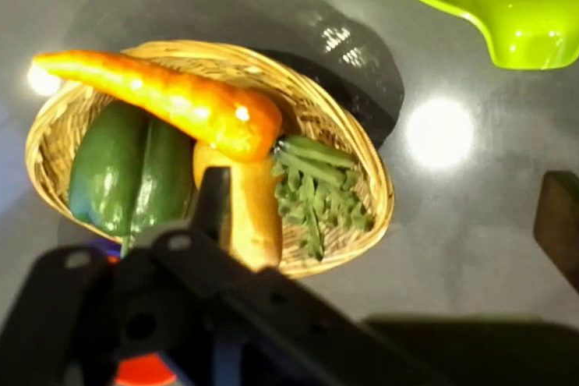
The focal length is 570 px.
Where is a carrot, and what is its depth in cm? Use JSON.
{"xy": [228, 116], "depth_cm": 30.8}
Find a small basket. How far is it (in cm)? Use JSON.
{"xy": [315, 118], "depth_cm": 34.1}
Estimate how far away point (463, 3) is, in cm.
25.0
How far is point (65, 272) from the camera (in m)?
0.101
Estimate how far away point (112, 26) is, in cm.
40.2
